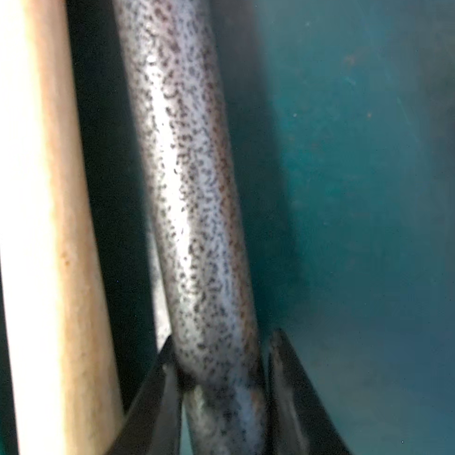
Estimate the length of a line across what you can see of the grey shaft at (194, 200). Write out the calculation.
Physical span ≈ 2.1 cm
Edges: (148, 207), (236, 194)
Span in the image = √((236 - 148)² + (207 - 194)²) = 89 px
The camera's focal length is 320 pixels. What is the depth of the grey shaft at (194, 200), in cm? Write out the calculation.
Distance from the camera = focal length × physical span / span in the image = 320 × 2.1 / 89 = 7.6 cm
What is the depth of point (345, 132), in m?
0.09
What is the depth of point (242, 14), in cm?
8.6
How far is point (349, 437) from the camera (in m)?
0.10
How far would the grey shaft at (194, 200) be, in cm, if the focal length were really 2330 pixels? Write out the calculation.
Distance from the camera = focal length × physical span / span in the image = 2330 × 2.1 / 89 = 55.0 cm
